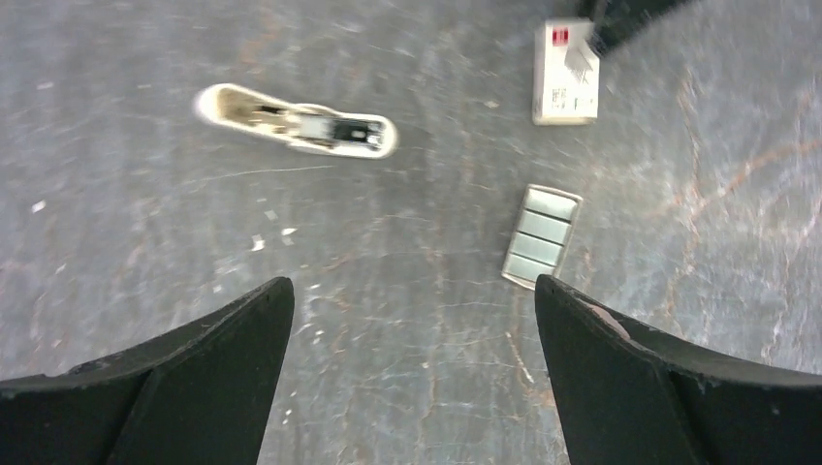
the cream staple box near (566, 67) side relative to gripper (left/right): right
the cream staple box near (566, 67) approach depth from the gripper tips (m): 0.142
